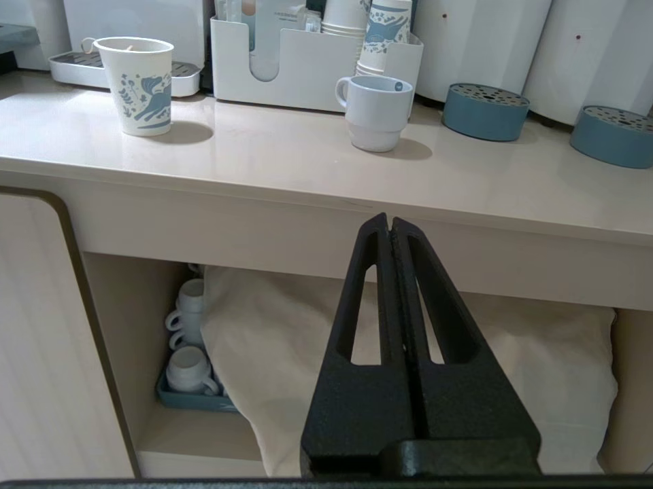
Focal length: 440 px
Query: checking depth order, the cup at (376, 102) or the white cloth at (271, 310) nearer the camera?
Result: the cup
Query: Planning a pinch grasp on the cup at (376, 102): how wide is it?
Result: about 74 mm
